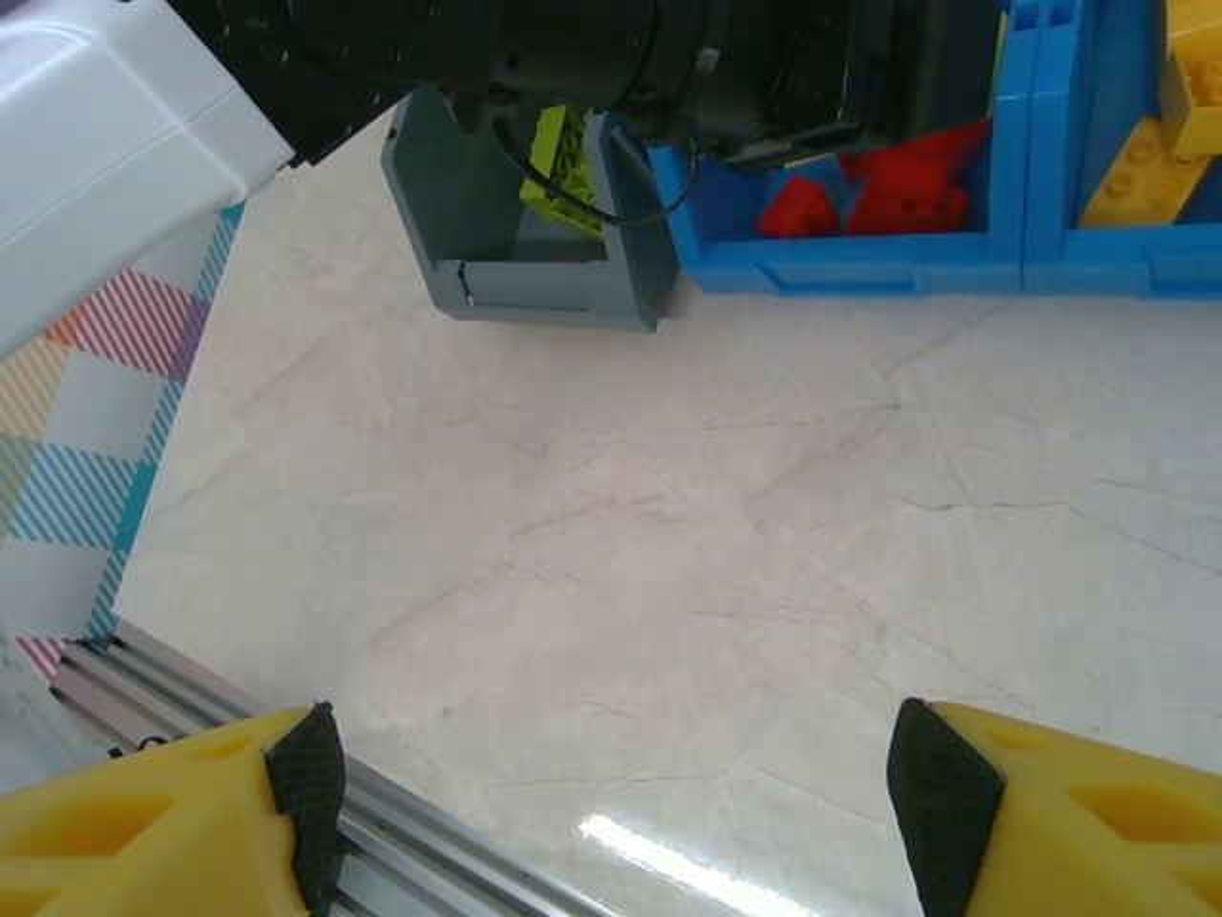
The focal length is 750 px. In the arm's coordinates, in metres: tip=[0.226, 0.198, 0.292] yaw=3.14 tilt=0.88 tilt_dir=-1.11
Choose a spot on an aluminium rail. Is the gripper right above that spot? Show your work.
Aluminium rail: at (392, 826)
Spot straight below the gripper: (919, 707)
Offset right in the picture ≈ -0.315 m
Offset up in the picture ≈ -0.070 m
Picture right, in the arm's axes = (cos(yaw), sin(yaw)) = (cos(3.14), sin(3.14)) = (-1.000, 0.002)
Picture up, in the arm's axes = (-sin(yaw), cos(yaw)) = (-0.002, -1.000)
Move = offset right * picture right + offset up * picture up = -0.315 * (-1.000, 0.002) + (-0.070) * (-0.002, -1.000) = (0.315, 0.069) m
Goal = tip + move = (0.226, 0.198) + (0.315, 0.069) = (0.541, 0.267) m
Length of the move = sqrt(0.315^2 + 0.069^2) = 0.322 m
Lined up (within 0.02 m)? 0.322 >= 0.02, so no
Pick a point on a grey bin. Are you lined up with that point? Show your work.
Grey bin: at (535, 285)
Spot straight below the gripper: (919, 707)
Offset right in the picture ≈ -0.165 m
Offset up in the picture ≈ 0.227 m
Picture right, in the arm's axes = (cos(yaw), sin(yaw)) = (cos(3.14), sin(3.14)) = (-1.000, 0.002)
Picture up, in the arm's axes = (-sin(yaw), cos(yaw)) = (-0.002, -1.000)
Move = offset right * picture right + offset up * picture up = -0.165 * (-1.000, 0.002) + 0.227 * (-0.002, -1.000) = (0.165, -0.227) m
Goal = tip + move = (0.226, 0.198) + (0.165, -0.227) = (0.391, -0.029) m
Length of the move = sqrt(0.165^2 + (-0.227)^2) = 0.281 m
Lined up (within 0.02 m)? 0.281 >= 0.02, so no
